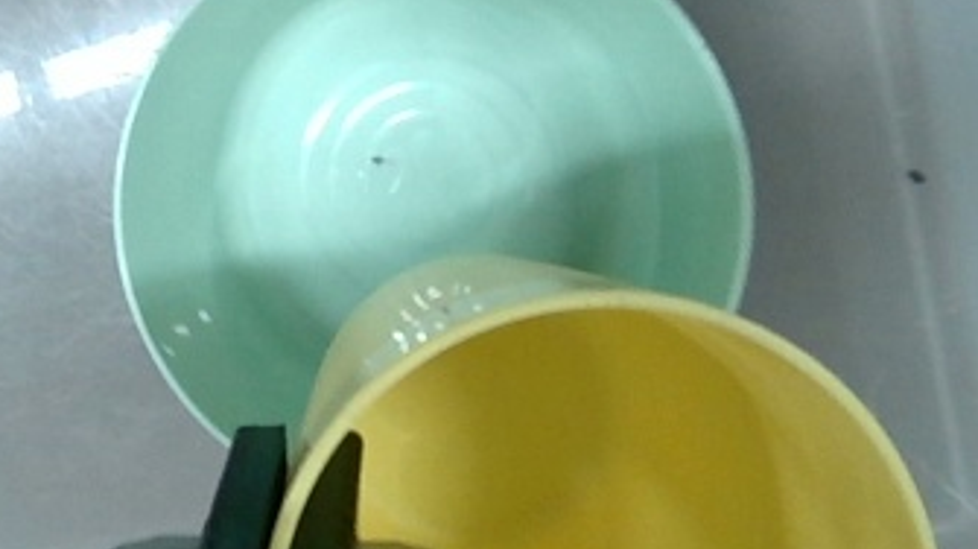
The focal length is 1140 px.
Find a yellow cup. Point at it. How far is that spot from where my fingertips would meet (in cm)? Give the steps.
Where the fingertips would meet: at (291, 539), depth ≈ 16.4 cm
Yellow cup: at (634, 448), depth ≈ 19.8 cm
Ahead = object depth - fingertip depth = 19.8 - 16.4 = 3.4 cm
Right of the fingertips ≈ 5.8 cm
Down from the fingertips ≈ -0.3 cm
Distance = √(ahead² + right² + down²) = √(3.4² + 5.8² + (-0.3)²) = 6.7 cm
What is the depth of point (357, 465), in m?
0.149
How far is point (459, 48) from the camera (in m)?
0.251
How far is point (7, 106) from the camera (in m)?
0.262
